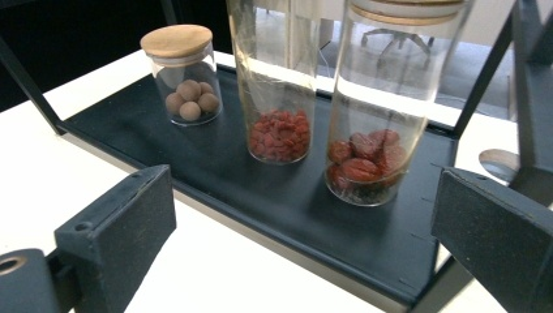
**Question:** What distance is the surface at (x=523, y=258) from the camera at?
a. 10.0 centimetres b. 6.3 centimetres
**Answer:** b.

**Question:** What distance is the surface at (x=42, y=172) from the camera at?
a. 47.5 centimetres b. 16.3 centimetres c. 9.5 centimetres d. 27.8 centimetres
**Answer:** d.

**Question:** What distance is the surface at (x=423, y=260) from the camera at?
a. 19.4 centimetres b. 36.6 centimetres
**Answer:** a.

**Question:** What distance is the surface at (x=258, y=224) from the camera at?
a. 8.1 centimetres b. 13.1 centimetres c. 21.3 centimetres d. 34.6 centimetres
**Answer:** c.

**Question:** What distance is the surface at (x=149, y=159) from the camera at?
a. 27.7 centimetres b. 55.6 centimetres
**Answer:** a.

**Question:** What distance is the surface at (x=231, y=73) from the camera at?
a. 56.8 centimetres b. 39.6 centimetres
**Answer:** b.

